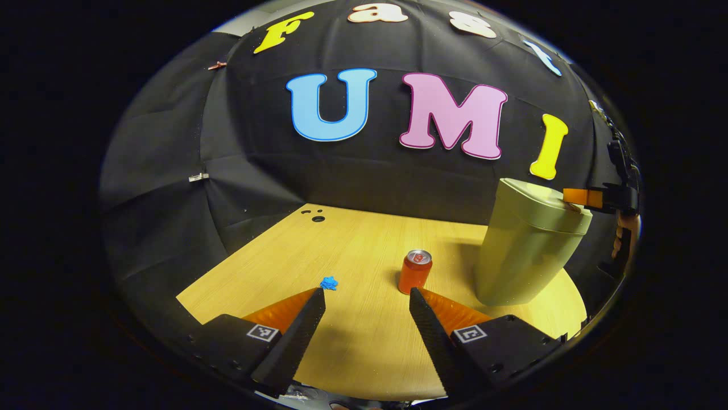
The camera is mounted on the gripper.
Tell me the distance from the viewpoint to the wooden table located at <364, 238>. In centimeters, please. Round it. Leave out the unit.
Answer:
59
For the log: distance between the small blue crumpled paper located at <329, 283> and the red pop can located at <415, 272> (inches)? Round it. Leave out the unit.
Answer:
8
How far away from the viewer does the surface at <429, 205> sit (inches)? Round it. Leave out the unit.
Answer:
26
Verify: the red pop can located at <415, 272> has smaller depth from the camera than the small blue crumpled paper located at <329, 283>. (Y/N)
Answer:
Y.
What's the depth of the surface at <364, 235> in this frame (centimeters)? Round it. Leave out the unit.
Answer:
61
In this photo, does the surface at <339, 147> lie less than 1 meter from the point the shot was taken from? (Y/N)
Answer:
Y.
